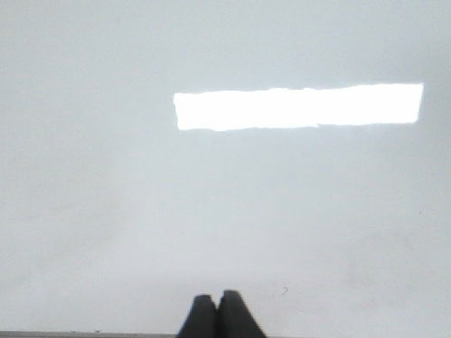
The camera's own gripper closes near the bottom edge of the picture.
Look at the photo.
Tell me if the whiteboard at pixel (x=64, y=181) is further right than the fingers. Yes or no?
no
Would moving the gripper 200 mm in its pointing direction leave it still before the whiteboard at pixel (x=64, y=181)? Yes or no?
no
